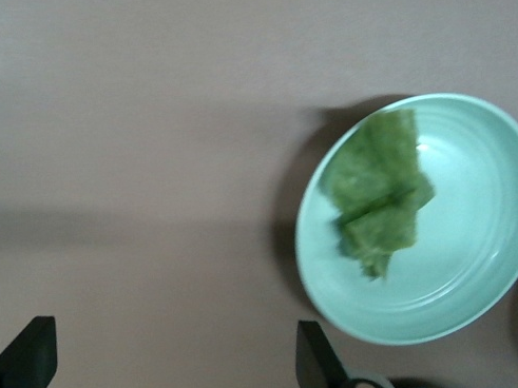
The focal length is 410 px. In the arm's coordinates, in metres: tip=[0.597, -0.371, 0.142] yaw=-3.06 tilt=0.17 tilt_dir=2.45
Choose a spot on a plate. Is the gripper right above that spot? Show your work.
Plate: pixel (477, 228)
Going straight down, the gripper lands at: (164, 229)
Gap right in the image ~ 0.251 m
Gap up in the image ~ -0.010 m
Image right, in the arm's axes = (cos(yaw), sin(yaw)) = (cos(-3.06), sin(-3.06)) = (-0.997, -0.082)
Image up, in the arm's axes = (-sin(yaw), cos(yaw)) = (0.082, -0.997)
Move = gap right * image right + gap up * image up = 0.251 * (-0.997, -0.082) + (-0.010) * (0.082, -0.997) = (-0.251, -0.011) m
Goal = tip + move = (0.597, -0.371) + (-0.251, -0.011) = (0.346, -0.382) m
Distance to move = sqrt((-0.251)**2 + (-0.011)**2) = 0.251 m
Lined up (within 0.02 m)? 0.251 >= 0.02, so no
